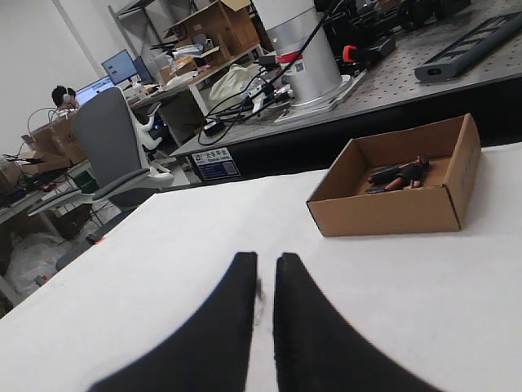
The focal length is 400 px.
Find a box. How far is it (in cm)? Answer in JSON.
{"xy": [383, 214], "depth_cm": 39.8}
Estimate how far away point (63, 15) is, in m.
2.99
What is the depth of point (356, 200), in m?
0.40
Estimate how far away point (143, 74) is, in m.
2.92
